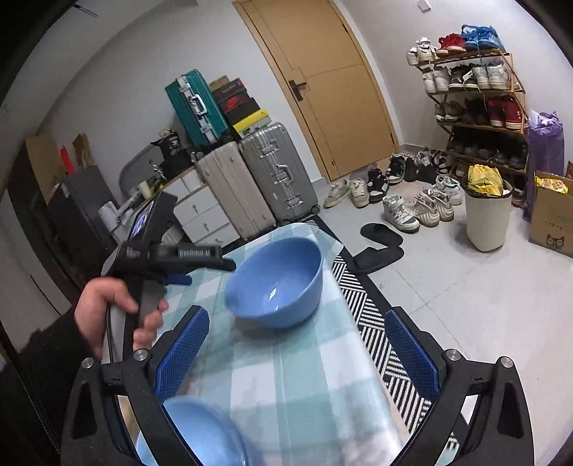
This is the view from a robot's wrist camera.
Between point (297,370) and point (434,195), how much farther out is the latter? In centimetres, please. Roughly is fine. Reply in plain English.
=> The gap is 72 centimeters.
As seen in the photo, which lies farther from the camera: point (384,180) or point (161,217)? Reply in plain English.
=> Point (384,180) is further away.
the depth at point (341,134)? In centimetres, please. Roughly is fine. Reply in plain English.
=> About 187 centimeters.
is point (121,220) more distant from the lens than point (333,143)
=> no
